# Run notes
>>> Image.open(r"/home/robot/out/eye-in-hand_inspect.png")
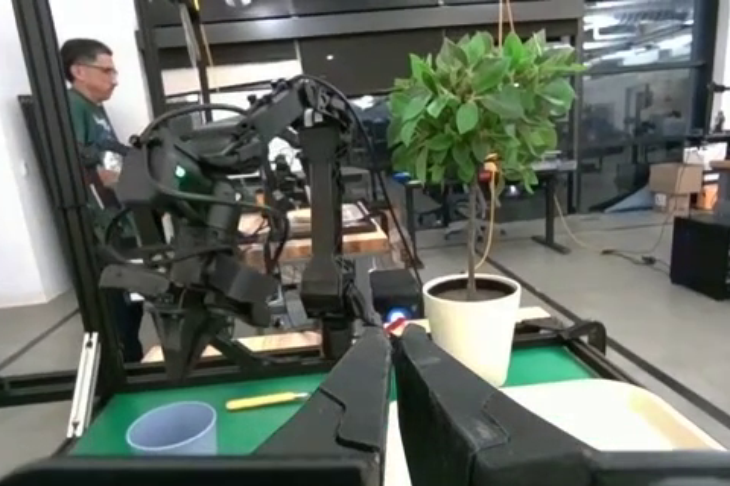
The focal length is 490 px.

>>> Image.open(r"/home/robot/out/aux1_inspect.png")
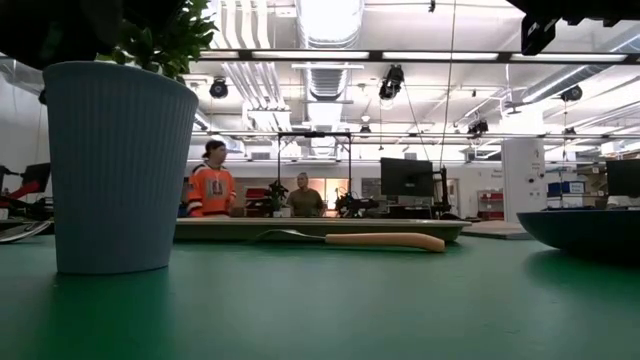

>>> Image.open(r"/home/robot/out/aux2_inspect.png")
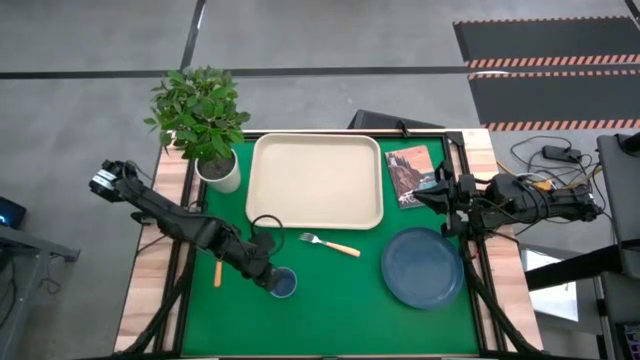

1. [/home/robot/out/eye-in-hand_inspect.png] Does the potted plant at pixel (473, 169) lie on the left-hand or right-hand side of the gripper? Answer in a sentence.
The lateral correction needed for the potted plant at pixel (473, 169) is to the right.
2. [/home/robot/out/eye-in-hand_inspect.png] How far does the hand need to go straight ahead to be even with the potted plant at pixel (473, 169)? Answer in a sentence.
Depth-wise, along the approach, the potted plant at pixel (473, 169) lies in front of the fingers by 422 mm.
